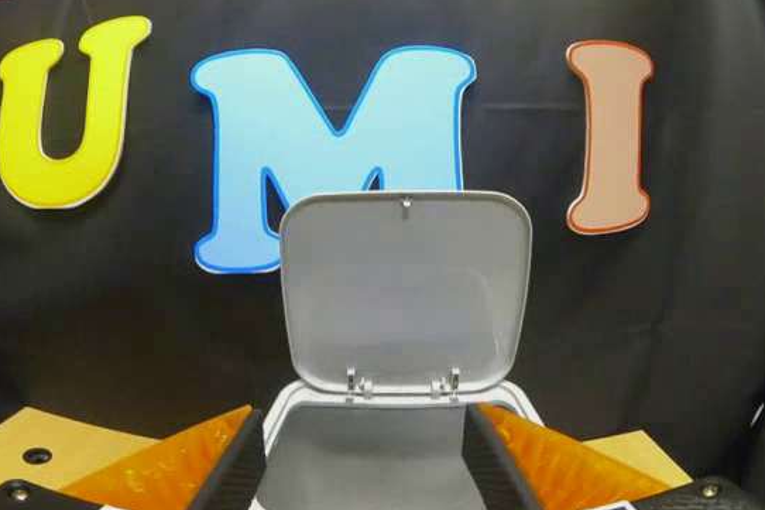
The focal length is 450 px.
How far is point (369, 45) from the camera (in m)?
0.511
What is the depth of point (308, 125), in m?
0.509
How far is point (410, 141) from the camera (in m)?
0.509
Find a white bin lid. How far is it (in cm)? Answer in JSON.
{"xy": [404, 259], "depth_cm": 32.4}
